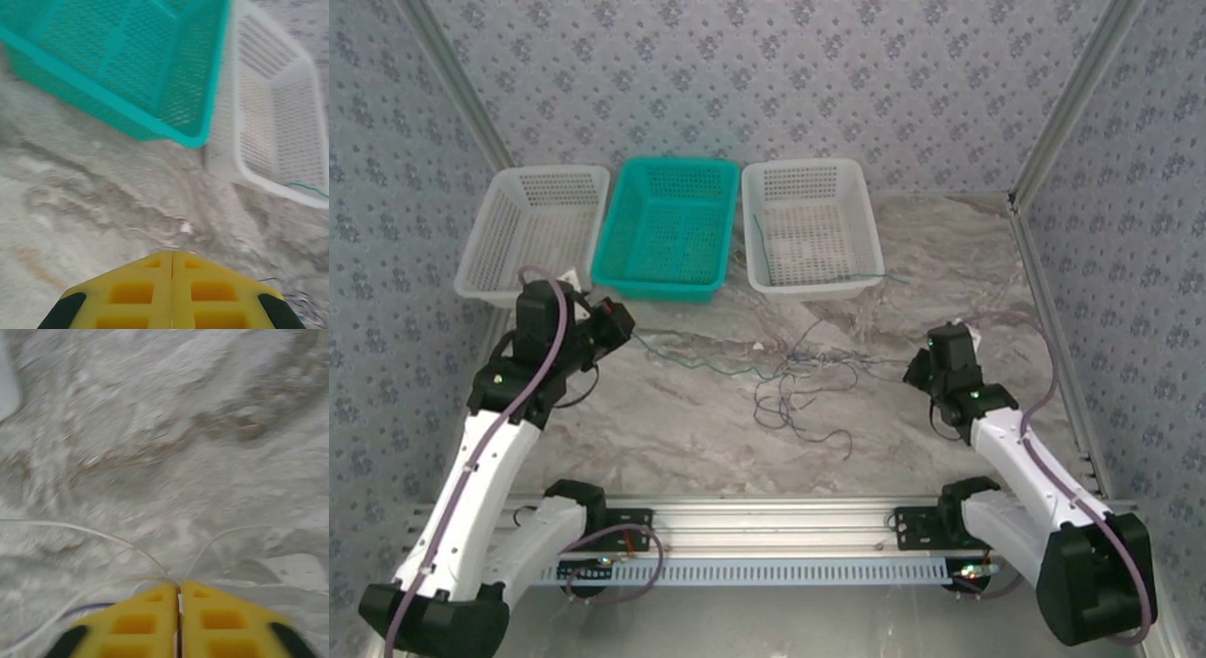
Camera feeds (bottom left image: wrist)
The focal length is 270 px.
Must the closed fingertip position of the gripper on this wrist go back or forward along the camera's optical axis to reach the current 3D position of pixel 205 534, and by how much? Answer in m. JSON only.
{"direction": "forward", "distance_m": 0.076}

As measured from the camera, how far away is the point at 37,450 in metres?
0.229

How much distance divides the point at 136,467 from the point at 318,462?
0.391 ft

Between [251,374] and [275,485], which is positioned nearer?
[275,485]

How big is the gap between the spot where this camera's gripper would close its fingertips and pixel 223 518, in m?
0.083

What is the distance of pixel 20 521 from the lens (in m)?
0.217

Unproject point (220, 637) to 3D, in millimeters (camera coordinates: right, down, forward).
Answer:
(12, 32, 58)

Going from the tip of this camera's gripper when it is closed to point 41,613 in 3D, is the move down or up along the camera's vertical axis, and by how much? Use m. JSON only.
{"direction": "down", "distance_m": 0.051}

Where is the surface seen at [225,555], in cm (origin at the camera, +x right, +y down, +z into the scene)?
(3.7, 3.8, 16.2)

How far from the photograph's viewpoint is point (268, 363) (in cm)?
18.1

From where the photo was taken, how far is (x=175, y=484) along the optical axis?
183mm

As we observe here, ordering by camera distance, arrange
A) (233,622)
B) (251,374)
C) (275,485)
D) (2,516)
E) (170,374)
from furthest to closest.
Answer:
1. (2,516)
2. (170,374)
3. (251,374)
4. (275,485)
5. (233,622)

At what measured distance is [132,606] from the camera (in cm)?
7.3

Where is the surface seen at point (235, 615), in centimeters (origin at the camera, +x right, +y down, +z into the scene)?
(1.9, 3.2, 6.9)

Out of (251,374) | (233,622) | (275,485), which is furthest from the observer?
(251,374)

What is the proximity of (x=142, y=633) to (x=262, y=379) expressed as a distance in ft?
0.571

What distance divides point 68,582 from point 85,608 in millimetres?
22

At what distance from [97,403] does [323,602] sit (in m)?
0.210

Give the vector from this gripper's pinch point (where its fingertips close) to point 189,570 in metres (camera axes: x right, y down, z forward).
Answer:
(0.011, 0.012, 0.074)

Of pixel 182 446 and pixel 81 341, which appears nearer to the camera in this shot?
pixel 182 446

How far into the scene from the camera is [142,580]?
0.575 feet

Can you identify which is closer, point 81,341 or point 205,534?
point 205,534

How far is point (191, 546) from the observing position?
0.170 metres

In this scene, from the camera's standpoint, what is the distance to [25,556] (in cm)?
20.8

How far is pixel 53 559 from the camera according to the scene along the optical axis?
200 millimetres

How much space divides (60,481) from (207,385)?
13.5 centimetres

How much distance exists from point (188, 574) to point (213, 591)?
8.8 centimetres
